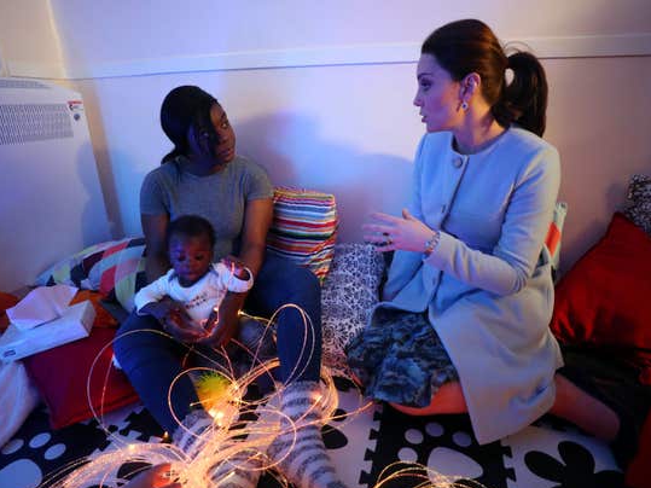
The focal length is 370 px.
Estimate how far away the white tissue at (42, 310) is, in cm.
149.0
